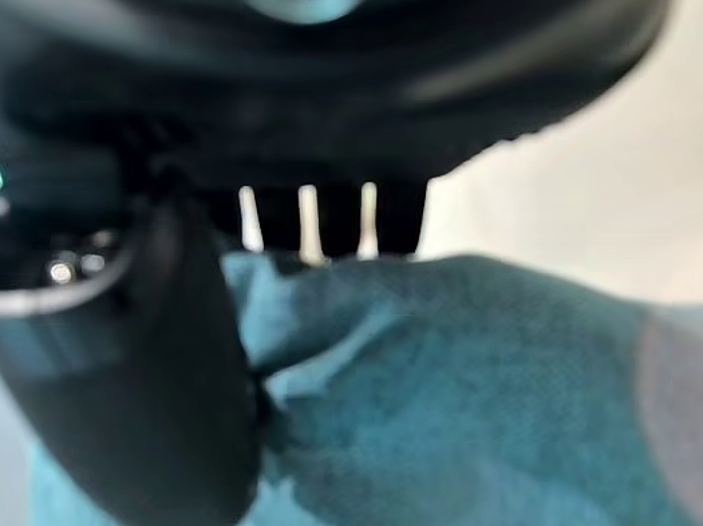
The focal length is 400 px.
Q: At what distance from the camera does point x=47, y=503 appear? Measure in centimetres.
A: ~10.6 cm
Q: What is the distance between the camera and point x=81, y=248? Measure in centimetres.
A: ~6.8 cm
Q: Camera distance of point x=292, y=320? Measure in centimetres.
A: ~11.0 cm
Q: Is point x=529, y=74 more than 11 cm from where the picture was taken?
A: no
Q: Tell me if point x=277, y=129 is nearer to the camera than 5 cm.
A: no
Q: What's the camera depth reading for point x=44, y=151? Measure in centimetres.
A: ~6.0 cm
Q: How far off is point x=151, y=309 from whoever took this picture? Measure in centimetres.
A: ~6.4 cm
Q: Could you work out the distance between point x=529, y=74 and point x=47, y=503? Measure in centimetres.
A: ~15.1 cm
